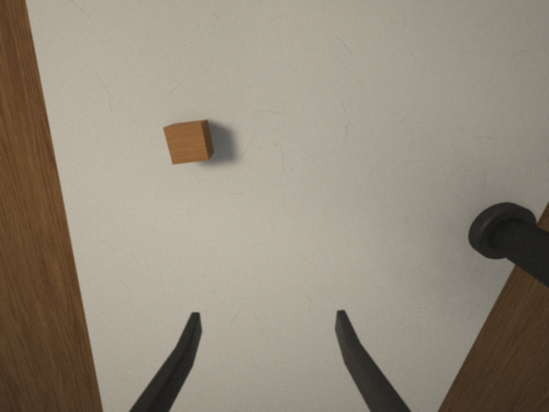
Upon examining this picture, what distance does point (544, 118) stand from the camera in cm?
36.4

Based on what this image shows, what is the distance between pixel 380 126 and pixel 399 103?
35 millimetres

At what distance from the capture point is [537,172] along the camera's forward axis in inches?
15.49

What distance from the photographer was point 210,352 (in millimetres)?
497

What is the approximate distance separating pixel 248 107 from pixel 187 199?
5.91 inches

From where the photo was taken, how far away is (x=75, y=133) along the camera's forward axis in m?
0.341

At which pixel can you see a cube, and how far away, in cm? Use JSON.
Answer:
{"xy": [189, 141], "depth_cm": 31.1}

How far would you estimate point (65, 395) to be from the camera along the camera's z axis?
1552 mm

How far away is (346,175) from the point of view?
0.381m

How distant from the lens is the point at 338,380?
54.3 centimetres

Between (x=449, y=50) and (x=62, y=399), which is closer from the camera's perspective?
(x=449, y=50)

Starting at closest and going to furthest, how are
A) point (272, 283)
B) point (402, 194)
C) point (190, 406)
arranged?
point (402, 194), point (272, 283), point (190, 406)

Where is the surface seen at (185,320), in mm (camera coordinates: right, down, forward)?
(-151, 195, 465)

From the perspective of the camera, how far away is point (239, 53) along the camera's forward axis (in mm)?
317

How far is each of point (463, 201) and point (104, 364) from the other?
66.3cm

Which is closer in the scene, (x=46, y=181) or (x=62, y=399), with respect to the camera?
(x=46, y=181)

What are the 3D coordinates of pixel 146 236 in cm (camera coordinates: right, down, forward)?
(-18.8, 4.4, 40.0)

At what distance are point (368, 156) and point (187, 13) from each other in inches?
10.84
